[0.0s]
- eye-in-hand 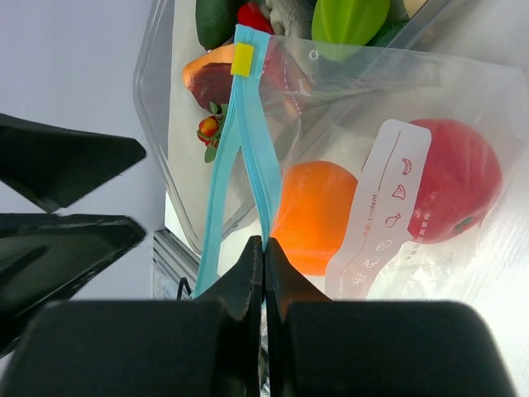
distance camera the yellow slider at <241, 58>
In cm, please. Somewhere near 13.5 centimetres.
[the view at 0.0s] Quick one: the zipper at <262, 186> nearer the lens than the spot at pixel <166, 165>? yes
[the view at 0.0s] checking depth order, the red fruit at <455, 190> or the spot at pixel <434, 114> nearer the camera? I'd say the red fruit at <455, 190>.
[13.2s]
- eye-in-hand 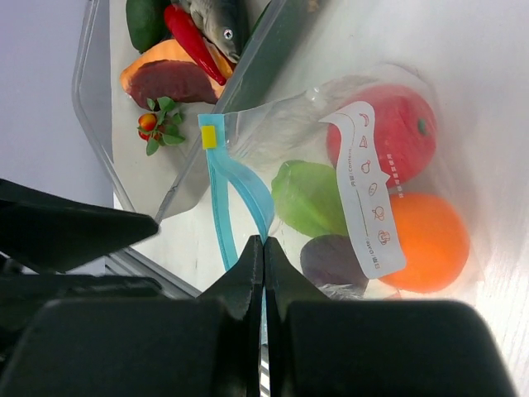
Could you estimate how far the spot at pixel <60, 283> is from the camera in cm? Somewhere near 13.3 centimetres.
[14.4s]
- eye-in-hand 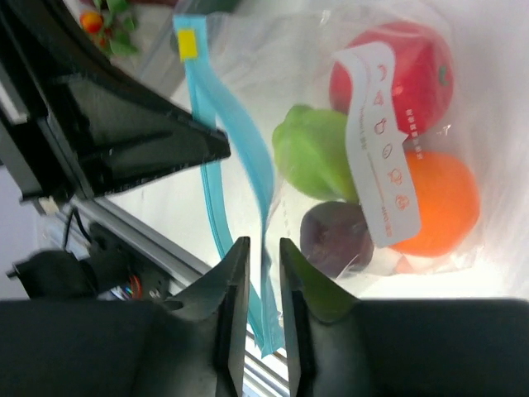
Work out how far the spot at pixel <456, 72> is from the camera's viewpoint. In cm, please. I'd estimate 23.3 centimetres.
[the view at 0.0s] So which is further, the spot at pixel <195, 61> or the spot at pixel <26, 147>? The spot at pixel <195, 61>, it's more distant.
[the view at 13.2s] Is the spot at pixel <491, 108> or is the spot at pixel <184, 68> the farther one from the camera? The spot at pixel <184, 68> is the more distant one.
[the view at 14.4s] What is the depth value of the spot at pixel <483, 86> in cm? Around 22.5 centimetres.
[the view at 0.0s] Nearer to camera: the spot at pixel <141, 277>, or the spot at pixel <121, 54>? Going with the spot at pixel <121, 54>.
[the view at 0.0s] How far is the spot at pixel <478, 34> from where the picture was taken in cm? About 23.5 centimetres from the camera.
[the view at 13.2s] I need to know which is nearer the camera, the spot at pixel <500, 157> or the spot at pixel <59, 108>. I'd say the spot at pixel <500, 157>.
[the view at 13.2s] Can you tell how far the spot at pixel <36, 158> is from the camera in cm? Close to 58.6 centimetres.
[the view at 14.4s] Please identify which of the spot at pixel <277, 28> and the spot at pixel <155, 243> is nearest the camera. Going with the spot at pixel <277, 28>.
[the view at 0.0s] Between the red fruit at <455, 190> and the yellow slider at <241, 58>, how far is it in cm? Just about 15.0 centimetres.
